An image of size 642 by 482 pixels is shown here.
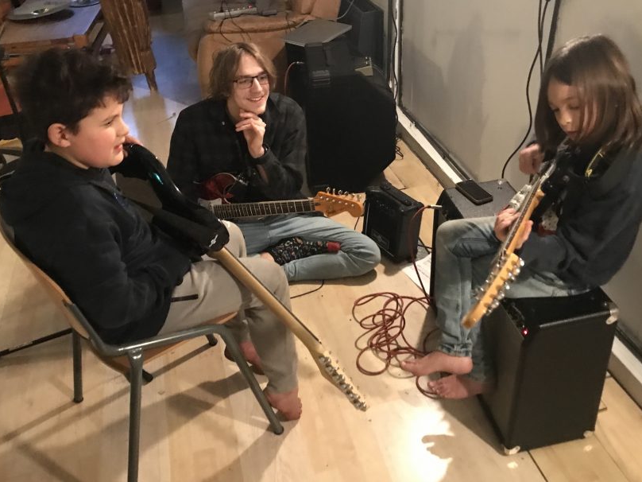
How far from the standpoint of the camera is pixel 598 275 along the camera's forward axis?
1.38 metres

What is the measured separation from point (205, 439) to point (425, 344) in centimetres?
72

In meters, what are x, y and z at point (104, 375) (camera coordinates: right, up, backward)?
(-0.66, -0.41, -1.83)

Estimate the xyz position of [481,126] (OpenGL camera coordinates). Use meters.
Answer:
(0.64, 0.45, -2.35)

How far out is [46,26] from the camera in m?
3.42

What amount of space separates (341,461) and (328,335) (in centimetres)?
47

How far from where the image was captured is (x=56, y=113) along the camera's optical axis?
115 centimetres

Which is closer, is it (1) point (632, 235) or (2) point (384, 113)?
(1) point (632, 235)

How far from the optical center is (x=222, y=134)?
6.38ft

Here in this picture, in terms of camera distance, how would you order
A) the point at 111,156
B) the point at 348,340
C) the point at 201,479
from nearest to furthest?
1. the point at 111,156
2. the point at 201,479
3. the point at 348,340

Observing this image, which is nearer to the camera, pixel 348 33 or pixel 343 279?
pixel 343 279

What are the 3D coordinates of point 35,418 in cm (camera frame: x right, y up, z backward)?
(-82, -51, -171)

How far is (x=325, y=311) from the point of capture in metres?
2.02

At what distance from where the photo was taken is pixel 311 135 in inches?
101

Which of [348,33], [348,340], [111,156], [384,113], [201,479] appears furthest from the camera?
[348,33]

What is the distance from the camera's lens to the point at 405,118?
313 centimetres

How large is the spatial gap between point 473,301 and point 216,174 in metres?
0.95

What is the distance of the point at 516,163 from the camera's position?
2.14 m

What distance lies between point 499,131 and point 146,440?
160 cm

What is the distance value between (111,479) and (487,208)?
49.1 inches

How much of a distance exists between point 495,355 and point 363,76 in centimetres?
140

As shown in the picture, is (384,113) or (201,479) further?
(384,113)

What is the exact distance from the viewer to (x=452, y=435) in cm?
158
